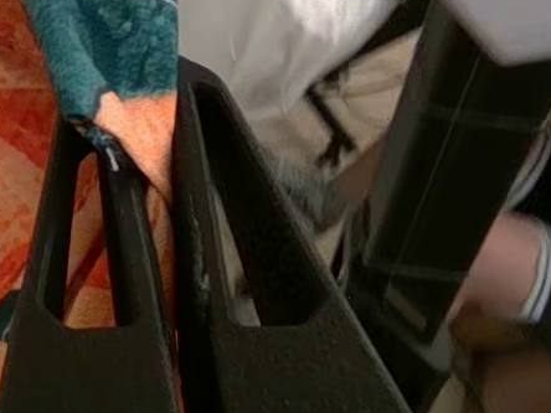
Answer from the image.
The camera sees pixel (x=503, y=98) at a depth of 395 millimetres.
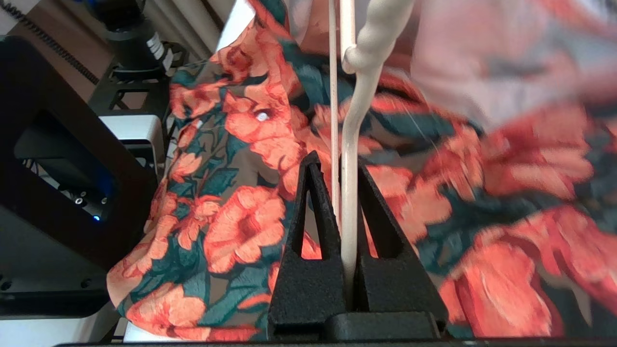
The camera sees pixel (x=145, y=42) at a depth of 564 millimetres.
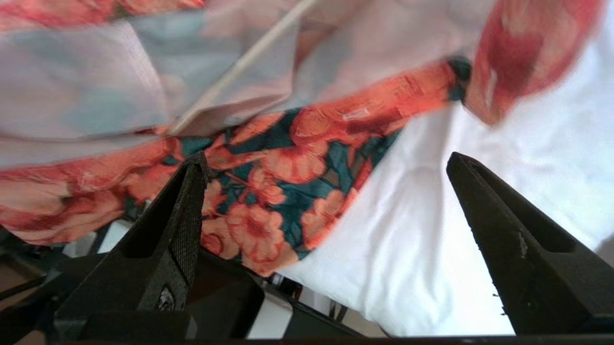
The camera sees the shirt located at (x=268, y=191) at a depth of 456 millimetres.
